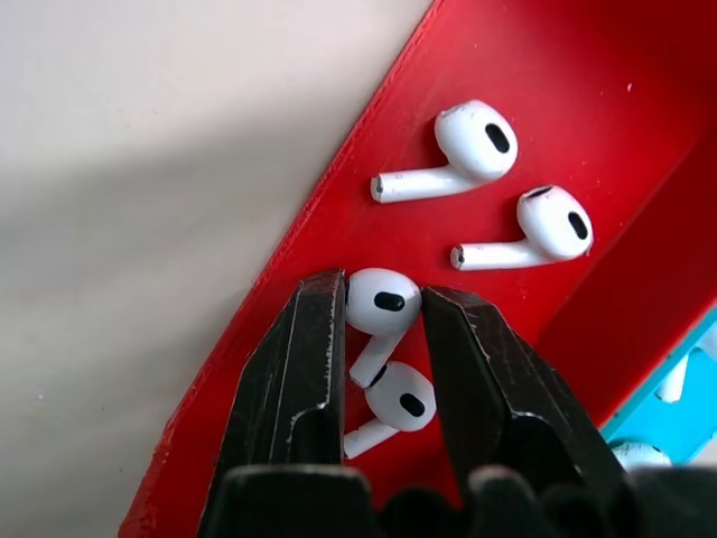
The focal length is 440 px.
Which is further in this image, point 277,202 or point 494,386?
point 277,202

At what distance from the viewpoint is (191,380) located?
104 millimetres

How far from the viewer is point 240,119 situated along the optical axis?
0.089m

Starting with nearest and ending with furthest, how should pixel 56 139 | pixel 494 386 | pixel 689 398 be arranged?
pixel 494 386
pixel 56 139
pixel 689 398

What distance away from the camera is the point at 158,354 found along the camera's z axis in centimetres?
10.2

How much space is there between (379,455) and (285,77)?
0.098m

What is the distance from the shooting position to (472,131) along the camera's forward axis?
0.272 ft

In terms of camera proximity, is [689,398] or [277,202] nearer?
[277,202]

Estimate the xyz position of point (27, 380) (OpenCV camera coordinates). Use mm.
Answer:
(-74, 26, 100)

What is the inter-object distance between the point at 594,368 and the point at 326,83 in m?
0.084

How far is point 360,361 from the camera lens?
4.03 inches

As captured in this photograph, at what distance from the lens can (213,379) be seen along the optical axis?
105 mm

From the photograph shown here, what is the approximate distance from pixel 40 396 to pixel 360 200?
0.282ft

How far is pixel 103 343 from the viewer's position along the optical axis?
99mm

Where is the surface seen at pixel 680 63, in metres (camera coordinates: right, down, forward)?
(0.069, -0.043, 0.092)

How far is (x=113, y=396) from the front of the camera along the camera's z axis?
103 millimetres

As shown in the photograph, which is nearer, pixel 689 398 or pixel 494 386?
pixel 494 386

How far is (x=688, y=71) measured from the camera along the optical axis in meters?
0.093

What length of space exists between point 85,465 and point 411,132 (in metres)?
0.110

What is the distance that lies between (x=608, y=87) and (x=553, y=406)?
7.3cm

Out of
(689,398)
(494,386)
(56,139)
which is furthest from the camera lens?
(689,398)

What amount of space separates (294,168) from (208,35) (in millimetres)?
30

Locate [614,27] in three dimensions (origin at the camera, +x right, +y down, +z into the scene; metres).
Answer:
(0.053, -0.049, 0.090)
